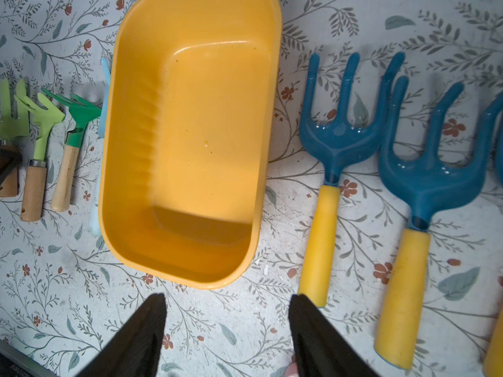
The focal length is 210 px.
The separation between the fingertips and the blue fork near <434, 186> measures 19 cm.
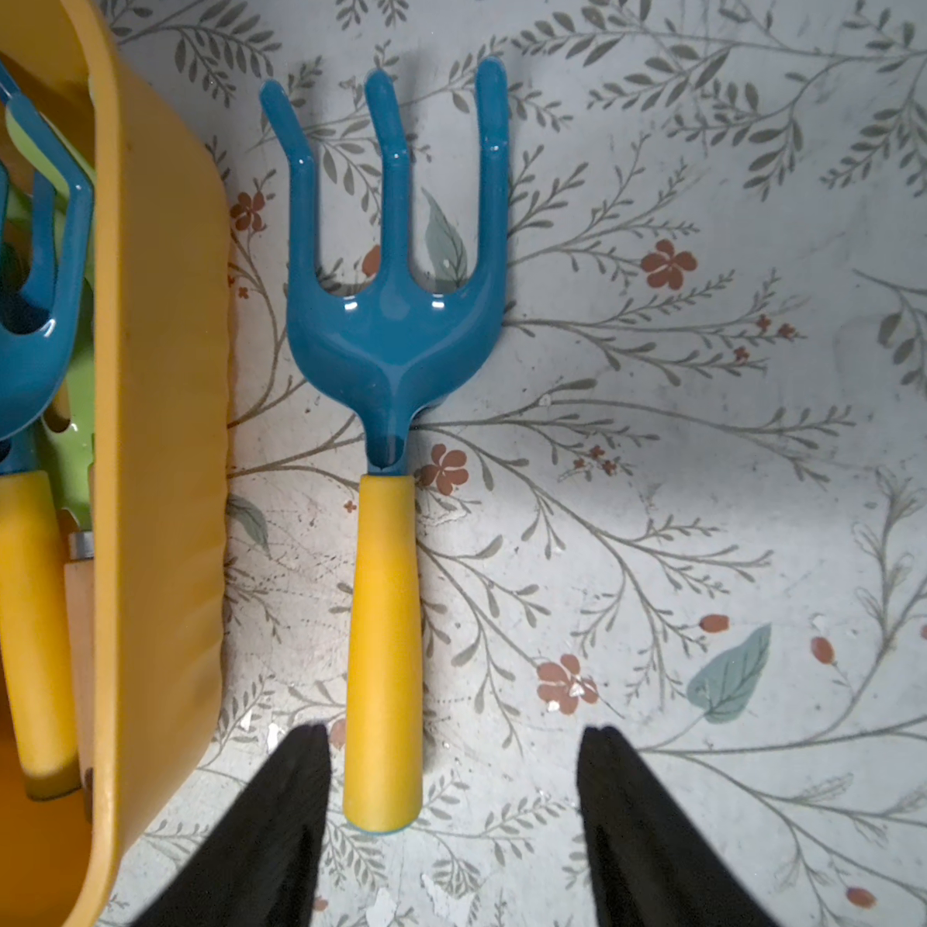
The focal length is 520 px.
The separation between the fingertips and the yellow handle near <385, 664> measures 7 cm.
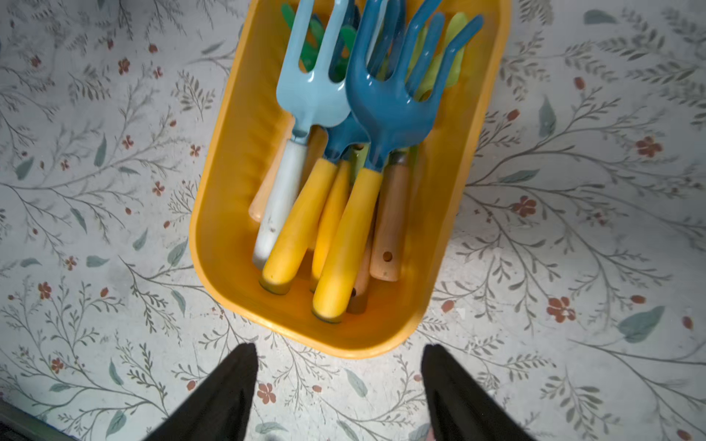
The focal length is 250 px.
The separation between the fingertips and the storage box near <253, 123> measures 18 cm.
